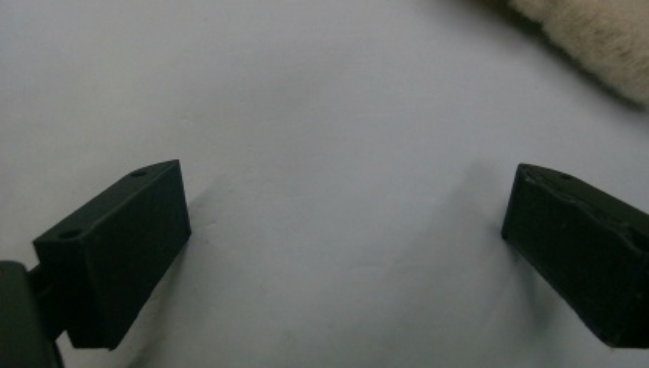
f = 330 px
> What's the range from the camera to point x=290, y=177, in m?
Around 0.106 metres.
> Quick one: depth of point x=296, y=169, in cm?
Looks like 10.7 centimetres.
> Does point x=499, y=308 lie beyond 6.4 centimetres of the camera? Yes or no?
yes
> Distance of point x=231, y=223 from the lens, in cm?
Looks like 9.9 centimetres.
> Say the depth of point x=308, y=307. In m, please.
Point x=308, y=307 sits about 0.089 metres away.
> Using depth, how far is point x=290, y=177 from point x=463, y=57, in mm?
approx 84 millimetres
